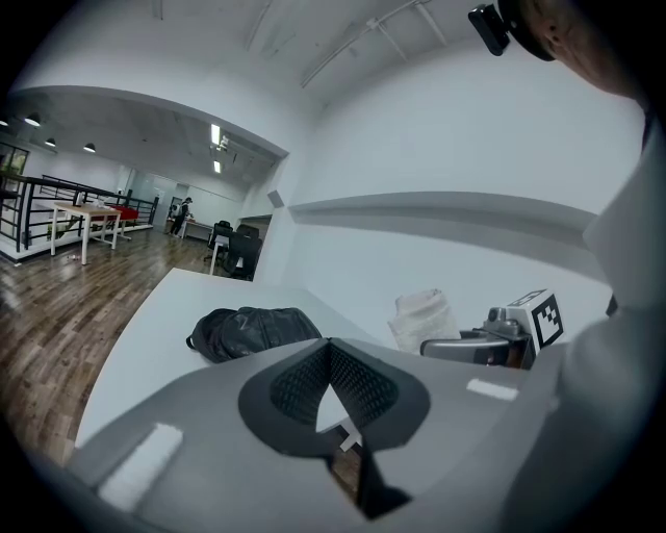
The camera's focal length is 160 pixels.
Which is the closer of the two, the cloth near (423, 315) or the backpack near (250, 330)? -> The cloth is nearer the lens.
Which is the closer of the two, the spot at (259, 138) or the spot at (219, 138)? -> The spot at (259, 138) is nearer the lens.
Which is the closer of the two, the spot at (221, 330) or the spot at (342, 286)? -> The spot at (221, 330) is nearer the lens.
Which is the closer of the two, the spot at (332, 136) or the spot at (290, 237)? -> The spot at (332, 136) is nearer the lens.
